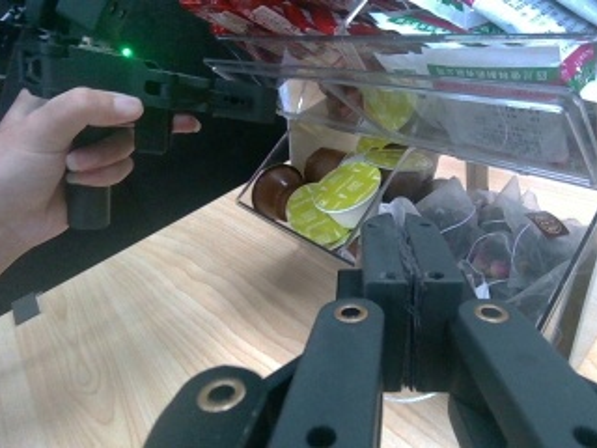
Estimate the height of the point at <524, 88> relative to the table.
It's 17.9 cm up.
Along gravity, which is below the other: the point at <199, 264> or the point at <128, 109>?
The point at <199, 264> is lower.
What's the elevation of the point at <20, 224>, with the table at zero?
It's 13.7 cm up.
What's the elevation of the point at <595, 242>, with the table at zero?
It's 9.9 cm up.
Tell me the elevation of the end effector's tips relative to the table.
I'd estimate 16.8 cm.
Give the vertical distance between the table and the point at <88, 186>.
Its height is 14.4 cm.
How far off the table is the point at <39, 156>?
Its height is 17.3 cm.
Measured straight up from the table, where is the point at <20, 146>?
Its height is 18.0 cm.
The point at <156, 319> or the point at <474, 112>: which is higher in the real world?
The point at <474, 112> is higher.
